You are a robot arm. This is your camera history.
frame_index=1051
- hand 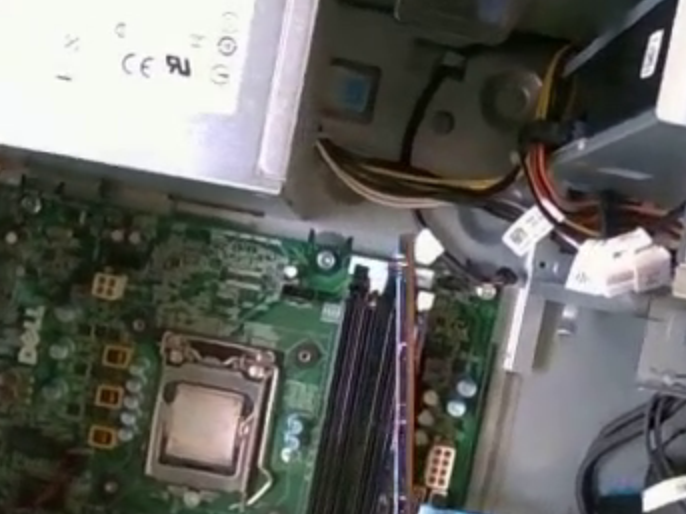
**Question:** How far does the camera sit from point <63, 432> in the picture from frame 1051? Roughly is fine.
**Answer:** 35 cm

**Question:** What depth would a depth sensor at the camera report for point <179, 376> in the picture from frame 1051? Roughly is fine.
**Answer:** 35 cm

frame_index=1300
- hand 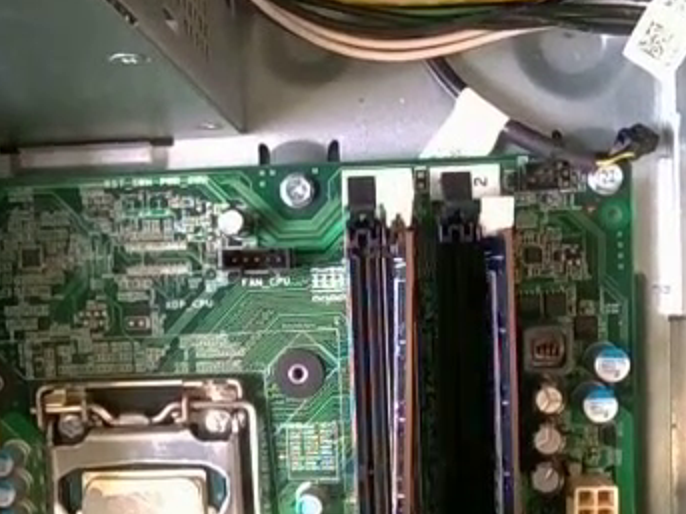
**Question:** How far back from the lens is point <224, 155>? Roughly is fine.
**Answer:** 20 cm

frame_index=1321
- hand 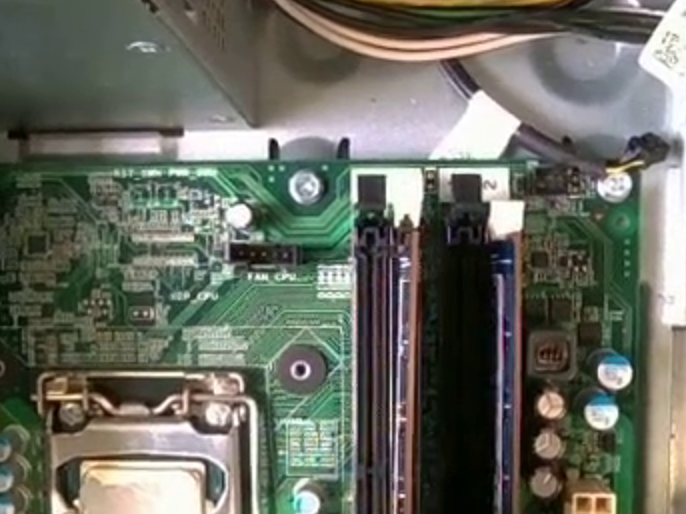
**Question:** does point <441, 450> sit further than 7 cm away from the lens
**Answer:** Yes

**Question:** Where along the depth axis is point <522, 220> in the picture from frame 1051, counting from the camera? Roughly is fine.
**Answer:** 33 cm

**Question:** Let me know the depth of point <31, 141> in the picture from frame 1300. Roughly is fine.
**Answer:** 20 cm

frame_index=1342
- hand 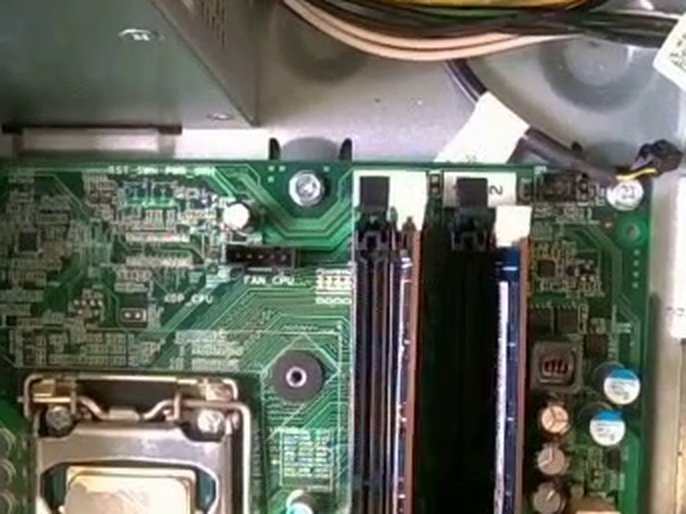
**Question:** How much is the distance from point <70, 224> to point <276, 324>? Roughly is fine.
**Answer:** 5 cm

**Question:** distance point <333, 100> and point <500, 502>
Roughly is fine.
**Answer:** 10 cm

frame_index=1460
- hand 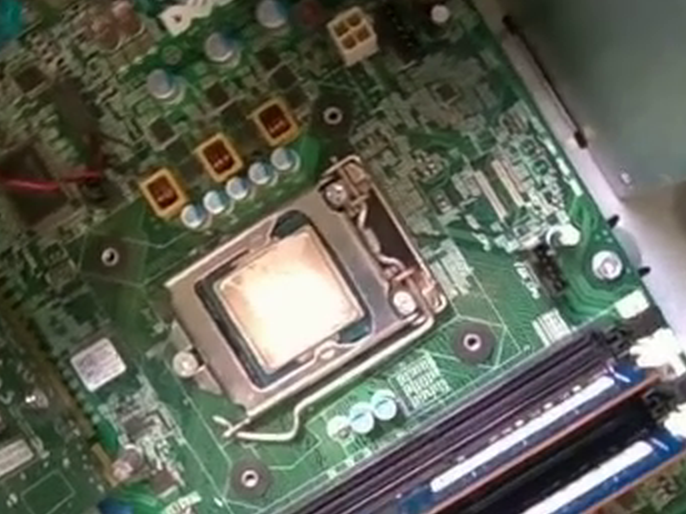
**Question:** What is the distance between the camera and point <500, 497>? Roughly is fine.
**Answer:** 21 cm

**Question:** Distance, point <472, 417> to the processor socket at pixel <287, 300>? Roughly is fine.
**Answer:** 6 cm

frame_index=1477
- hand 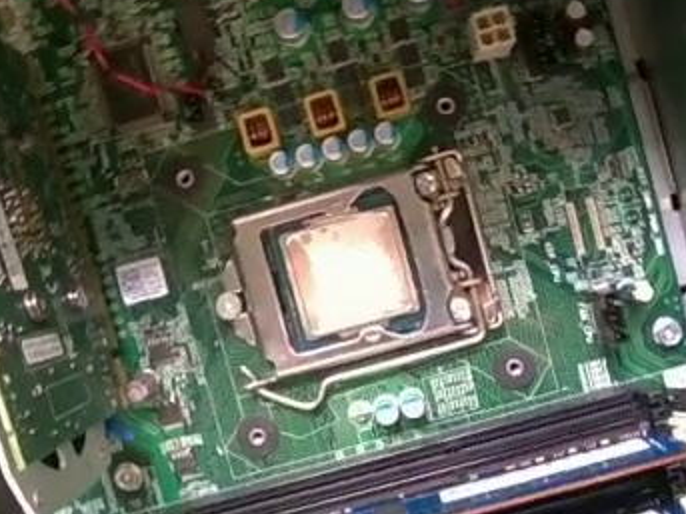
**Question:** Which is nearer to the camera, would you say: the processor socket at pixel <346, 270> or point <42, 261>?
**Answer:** Point <42, 261>

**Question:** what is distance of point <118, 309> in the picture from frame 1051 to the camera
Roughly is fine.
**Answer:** 35 cm

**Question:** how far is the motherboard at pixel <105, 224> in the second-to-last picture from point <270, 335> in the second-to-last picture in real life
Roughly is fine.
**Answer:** 6 cm

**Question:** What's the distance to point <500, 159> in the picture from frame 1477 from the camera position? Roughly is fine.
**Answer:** 22 cm

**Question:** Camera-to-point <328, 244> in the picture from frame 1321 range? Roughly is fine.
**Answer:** 19 cm

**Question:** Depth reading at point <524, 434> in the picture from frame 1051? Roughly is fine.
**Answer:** 37 cm

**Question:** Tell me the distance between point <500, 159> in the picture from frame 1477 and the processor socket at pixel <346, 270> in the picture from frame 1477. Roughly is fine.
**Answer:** 5 cm

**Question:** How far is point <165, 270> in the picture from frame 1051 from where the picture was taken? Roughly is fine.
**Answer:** 35 cm

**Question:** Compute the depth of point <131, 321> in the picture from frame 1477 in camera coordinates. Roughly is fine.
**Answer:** 22 cm

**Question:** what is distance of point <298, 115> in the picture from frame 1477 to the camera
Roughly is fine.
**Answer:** 22 cm

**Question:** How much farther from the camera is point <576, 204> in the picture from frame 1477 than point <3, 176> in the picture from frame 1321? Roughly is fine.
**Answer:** 3 cm

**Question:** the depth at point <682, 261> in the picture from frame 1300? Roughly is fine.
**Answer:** 19 cm

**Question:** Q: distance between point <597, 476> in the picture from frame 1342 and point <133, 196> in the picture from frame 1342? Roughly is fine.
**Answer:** 12 cm

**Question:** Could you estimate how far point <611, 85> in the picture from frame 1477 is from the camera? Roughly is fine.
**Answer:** 22 cm

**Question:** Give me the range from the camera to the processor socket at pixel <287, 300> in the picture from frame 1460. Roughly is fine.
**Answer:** 22 cm

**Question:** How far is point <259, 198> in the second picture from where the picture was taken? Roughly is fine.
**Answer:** 19 cm

